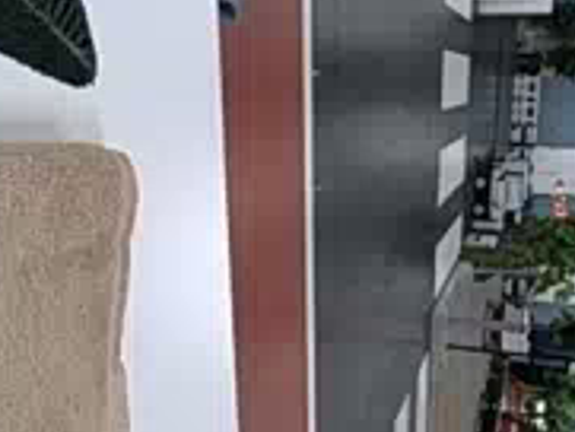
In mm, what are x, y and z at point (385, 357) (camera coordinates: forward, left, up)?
(4949, -727, -1038)

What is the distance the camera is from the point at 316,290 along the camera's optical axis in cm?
350.1

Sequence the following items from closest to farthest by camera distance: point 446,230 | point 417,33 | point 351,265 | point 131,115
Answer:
point 131,115 → point 351,265 → point 417,33 → point 446,230

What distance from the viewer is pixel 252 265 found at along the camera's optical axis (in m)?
2.776

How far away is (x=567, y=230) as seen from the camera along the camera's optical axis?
8.932 metres

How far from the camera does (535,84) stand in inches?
518.38

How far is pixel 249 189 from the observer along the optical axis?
270.2 centimetres

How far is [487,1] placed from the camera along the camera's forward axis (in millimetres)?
8372

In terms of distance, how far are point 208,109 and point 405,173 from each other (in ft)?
15.700

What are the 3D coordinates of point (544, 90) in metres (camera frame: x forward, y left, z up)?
(13.135, -5.040, 2.462)

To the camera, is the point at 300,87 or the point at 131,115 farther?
the point at 300,87

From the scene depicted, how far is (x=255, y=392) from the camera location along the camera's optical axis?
2913 millimetres

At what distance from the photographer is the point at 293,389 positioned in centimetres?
330.1

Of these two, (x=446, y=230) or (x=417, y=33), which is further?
(x=446, y=230)

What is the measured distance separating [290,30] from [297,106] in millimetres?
329

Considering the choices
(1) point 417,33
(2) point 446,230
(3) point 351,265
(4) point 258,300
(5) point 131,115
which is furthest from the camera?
(2) point 446,230

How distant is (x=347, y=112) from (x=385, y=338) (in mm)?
1863

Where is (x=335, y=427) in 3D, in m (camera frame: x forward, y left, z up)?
(3.931, -0.281, -1.231)

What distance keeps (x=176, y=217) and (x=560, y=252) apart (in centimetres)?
896.8

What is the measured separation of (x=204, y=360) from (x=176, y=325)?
0.050 meters

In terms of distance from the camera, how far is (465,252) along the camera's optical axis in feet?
27.672

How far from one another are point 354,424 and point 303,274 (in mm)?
1469

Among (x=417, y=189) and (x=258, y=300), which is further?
(x=417, y=189)
